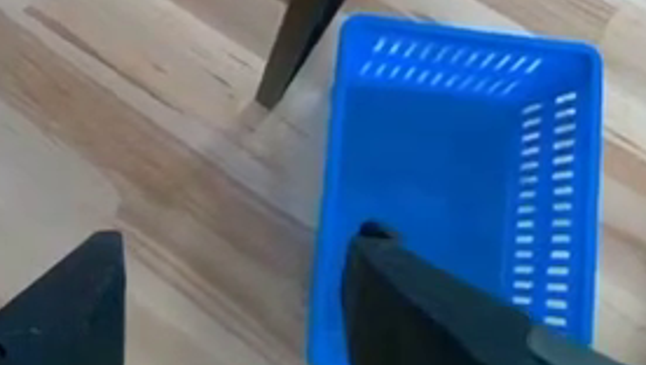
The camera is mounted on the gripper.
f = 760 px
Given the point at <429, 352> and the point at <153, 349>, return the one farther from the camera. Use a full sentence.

As for the point at <429, 352> and the point at <153, 349>, the farther away is the point at <153, 349>.

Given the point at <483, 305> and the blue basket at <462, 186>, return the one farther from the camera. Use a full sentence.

As for the point at <483, 305> and the blue basket at <462, 186>, the farther away is the blue basket at <462, 186>.

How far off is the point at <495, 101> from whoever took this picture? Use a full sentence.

The range from the camera to the point at <495, 101> is 39.9 centimeters.

